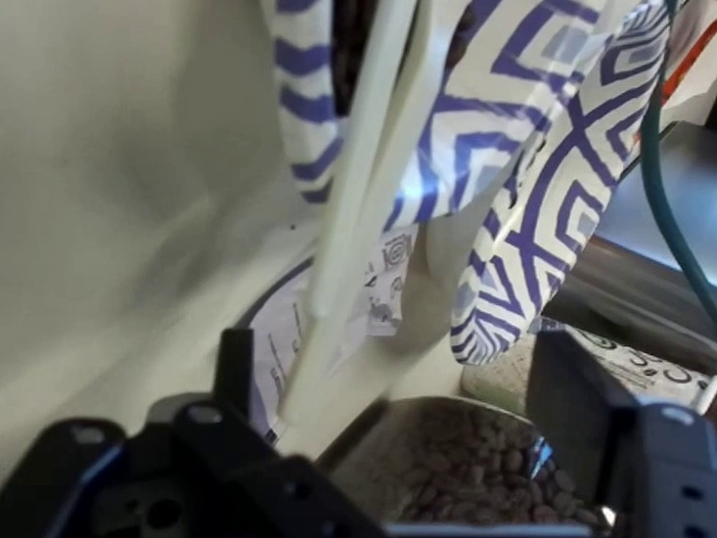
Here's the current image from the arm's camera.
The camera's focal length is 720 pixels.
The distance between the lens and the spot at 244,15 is 5.9 inches.
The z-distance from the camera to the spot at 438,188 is 7.4 inches.
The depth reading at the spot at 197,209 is 6.5 inches.
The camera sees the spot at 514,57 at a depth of 8.4 inches.
